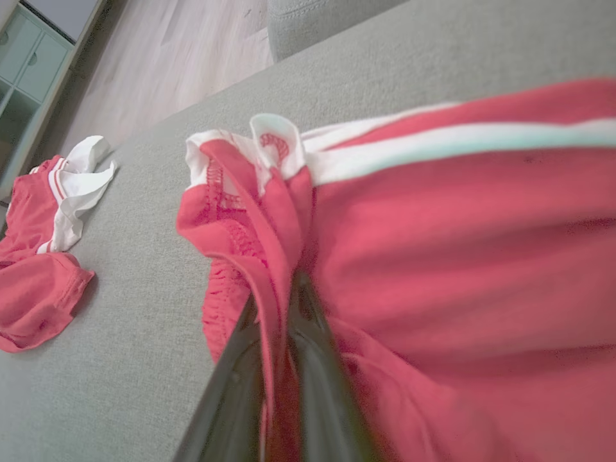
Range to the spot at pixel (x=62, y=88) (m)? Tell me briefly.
The camera sees the spot at pixel (x=62, y=88) at a depth of 1.890 m.

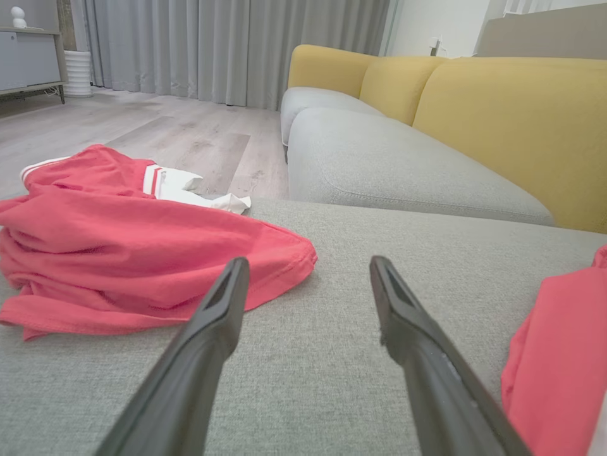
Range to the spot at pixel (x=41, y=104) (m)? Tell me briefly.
The camera sees the spot at pixel (x=41, y=104) at a depth of 2.312 m.

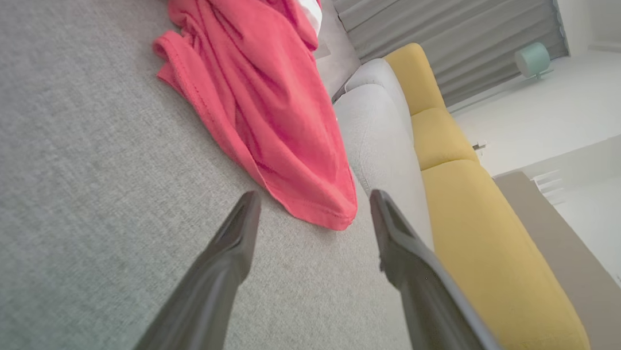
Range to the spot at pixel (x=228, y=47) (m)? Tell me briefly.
The camera sees the spot at pixel (x=228, y=47) at a depth of 0.173 m.

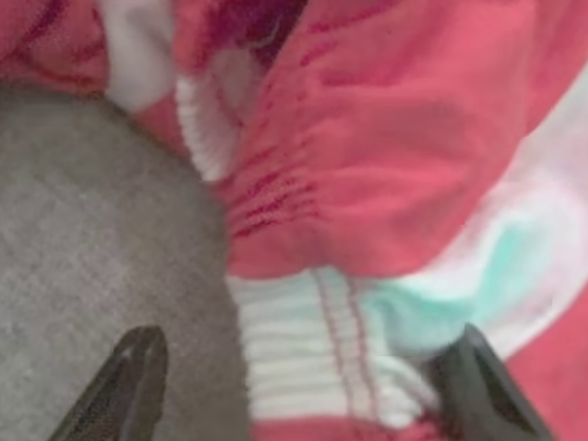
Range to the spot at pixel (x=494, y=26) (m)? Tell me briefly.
The camera sees the spot at pixel (x=494, y=26) at a depth of 0.088 m.

